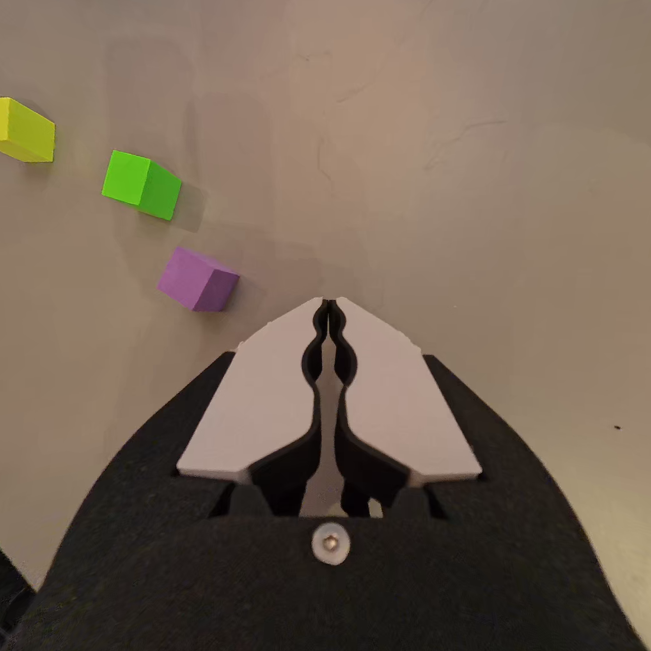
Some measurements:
> which is deeper the point at (489, 295) or the point at (250, 29)
Use a full sentence.
In this photo, of the point at (489, 295) and the point at (250, 29), the more distant one is the point at (250, 29).
> Need depth of the point at (248, 314) from the camera. Use a full sentence.
The point at (248, 314) is at a depth of 18.2 centimetres.
> Tell me how far into the scene the point at (582, 183) sits, measured from the camera. Use a full sentence.
The z-distance from the camera to the point at (582, 183) is 14.4 centimetres.
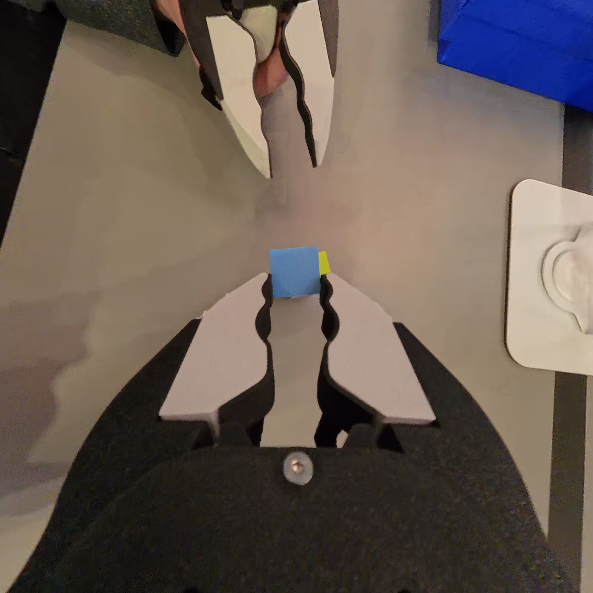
> which is deeper the point at (131, 240) or the point at (397, 64)
Use a full sentence.
In this photo, of the point at (131, 240) and the point at (397, 64), the more distant one is the point at (397, 64).
> Need depth of the point at (228, 397) from the camera. Use a full sentence.
The point at (228, 397) is at a depth of 6.6 centimetres.
> Tell me how far into the scene the point at (548, 403) sits, measured from the camera. Use a full sentence.
The z-distance from the camera to the point at (548, 403) is 28.8 centimetres.
